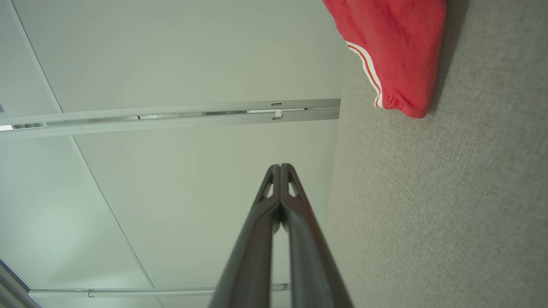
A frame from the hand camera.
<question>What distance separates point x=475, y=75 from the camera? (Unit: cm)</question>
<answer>12.8 cm</answer>
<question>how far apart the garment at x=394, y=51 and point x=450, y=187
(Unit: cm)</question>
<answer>10.5 cm</answer>
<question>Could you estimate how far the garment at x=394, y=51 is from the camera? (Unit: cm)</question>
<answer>14.6 cm</answer>
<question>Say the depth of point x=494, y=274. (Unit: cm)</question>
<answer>12.0 cm</answer>
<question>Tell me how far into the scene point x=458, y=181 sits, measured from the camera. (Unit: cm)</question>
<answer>14.3 cm</answer>
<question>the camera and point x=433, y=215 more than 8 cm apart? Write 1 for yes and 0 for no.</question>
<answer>1</answer>
